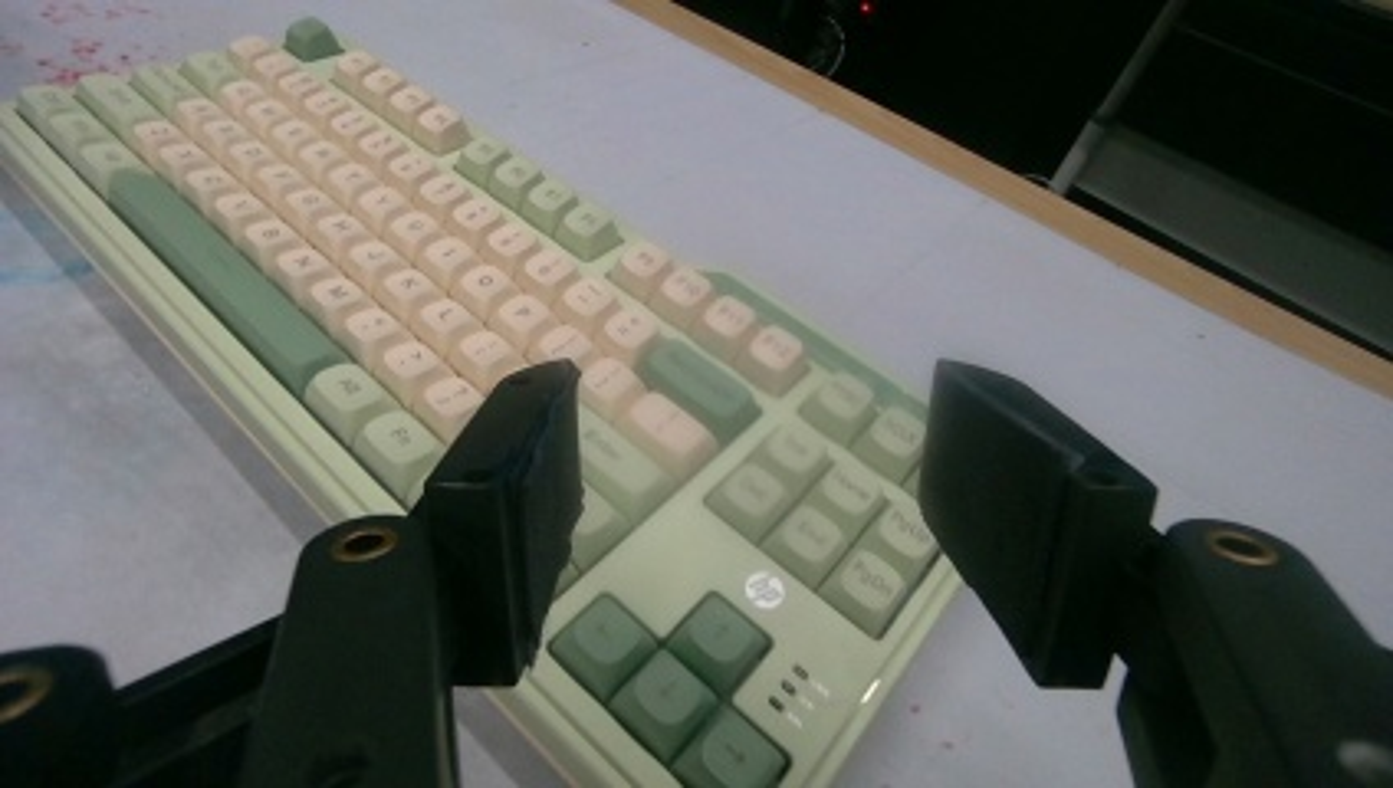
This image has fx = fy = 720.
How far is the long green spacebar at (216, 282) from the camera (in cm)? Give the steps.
Physical size ≈ 1.8 cm
Edge pixels: (201, 298), (242, 256)
Size in the image = sqrt((242 - 201)^2 + (298 - 256)^2) = 59 px
Distance from the camera = focal length * physical size / size in the image = 720 * 1.8 / 59 = 22.0 cm
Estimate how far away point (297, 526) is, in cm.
19.6
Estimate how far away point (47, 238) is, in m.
0.252
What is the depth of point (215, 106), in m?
0.276
